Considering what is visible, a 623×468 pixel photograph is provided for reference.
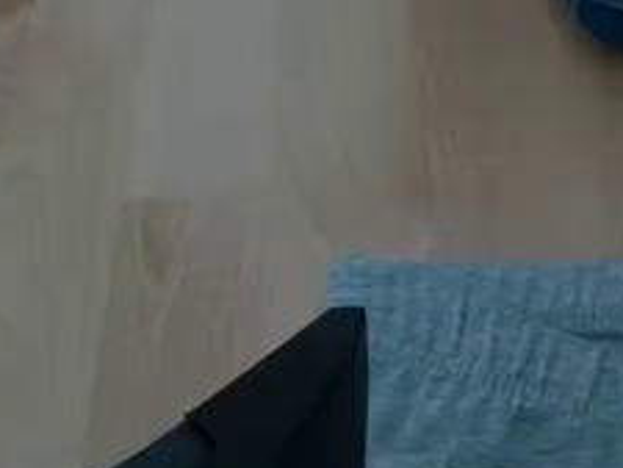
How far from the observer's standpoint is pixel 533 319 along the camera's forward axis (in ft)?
0.694

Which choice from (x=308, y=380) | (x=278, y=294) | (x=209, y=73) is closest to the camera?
(x=308, y=380)

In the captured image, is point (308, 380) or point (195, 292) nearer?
point (308, 380)

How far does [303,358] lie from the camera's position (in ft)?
0.295

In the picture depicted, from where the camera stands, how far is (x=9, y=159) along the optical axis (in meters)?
0.276

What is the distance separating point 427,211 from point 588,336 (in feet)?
0.179

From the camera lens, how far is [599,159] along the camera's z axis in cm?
23.6

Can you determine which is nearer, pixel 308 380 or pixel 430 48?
pixel 308 380

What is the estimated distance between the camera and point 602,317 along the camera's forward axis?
0.685 feet

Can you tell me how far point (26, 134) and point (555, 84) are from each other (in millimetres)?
159

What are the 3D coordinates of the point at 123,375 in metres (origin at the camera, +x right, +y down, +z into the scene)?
(-0.045, 0.034, 0.227)

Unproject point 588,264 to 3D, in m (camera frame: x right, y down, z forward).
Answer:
(0.069, 0.008, 0.218)

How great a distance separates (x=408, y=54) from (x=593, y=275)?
9.5 centimetres

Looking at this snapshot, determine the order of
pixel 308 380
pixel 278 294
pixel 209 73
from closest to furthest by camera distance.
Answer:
pixel 308 380 → pixel 278 294 → pixel 209 73

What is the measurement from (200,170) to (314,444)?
0.620 ft

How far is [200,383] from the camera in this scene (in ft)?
0.726

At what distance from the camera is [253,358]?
0.729 ft

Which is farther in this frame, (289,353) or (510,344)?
(510,344)

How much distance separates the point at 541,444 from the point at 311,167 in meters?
0.101

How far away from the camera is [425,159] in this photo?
24.7 centimetres

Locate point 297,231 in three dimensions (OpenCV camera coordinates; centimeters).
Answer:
(-0.3, -0.1, 24.2)

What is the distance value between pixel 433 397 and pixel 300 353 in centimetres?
12.0

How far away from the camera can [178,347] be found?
0.748 ft
